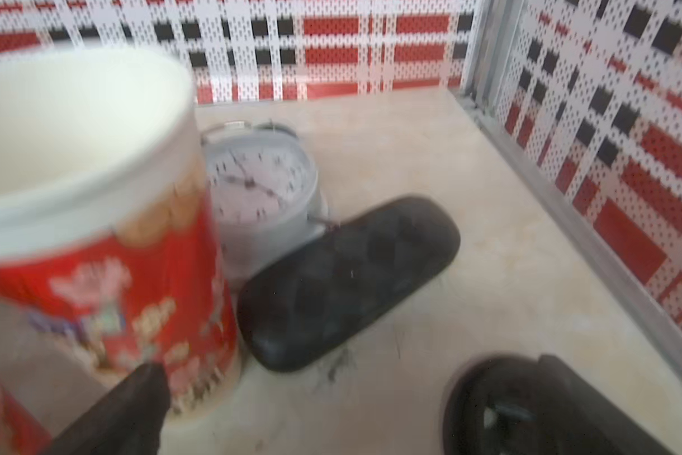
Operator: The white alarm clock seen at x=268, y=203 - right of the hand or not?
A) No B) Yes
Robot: A) No
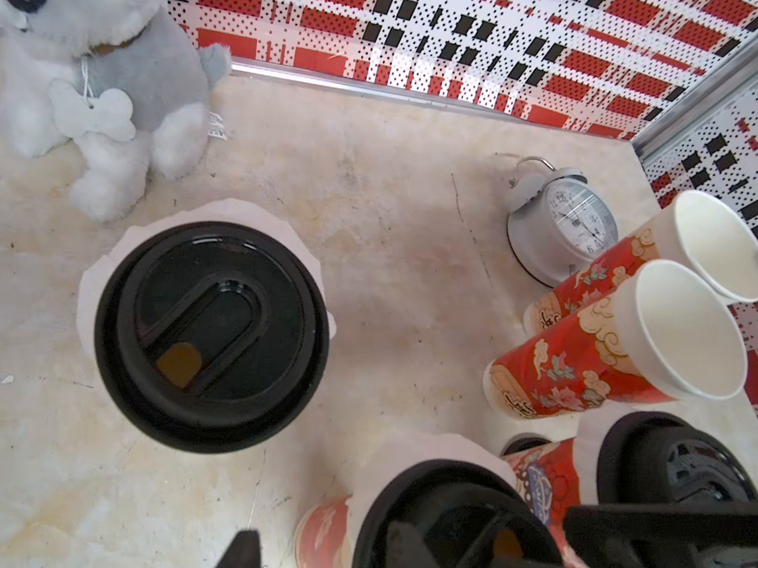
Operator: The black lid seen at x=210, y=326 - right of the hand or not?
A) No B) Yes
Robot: A) No
